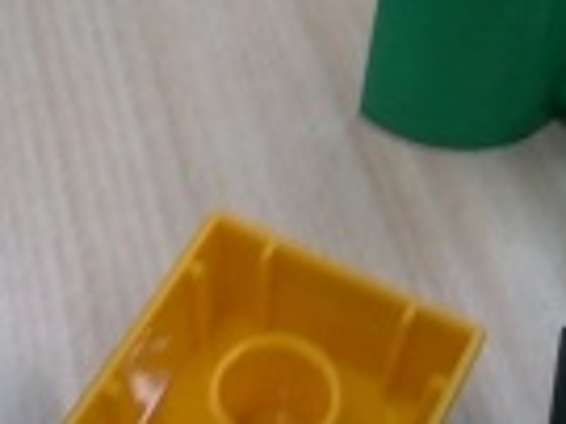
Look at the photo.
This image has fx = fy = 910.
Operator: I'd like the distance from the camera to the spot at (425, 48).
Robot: About 4.9 inches
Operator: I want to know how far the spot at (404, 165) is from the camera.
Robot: About 5.3 inches
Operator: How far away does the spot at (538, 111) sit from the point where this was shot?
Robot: About 5.3 inches
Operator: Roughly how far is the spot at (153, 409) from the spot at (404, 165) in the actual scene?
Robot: About 2.2 inches
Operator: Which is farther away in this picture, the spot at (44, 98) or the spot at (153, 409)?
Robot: The spot at (44, 98)
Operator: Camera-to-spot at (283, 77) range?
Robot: About 5.7 inches
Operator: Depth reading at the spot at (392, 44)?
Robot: About 5.0 inches
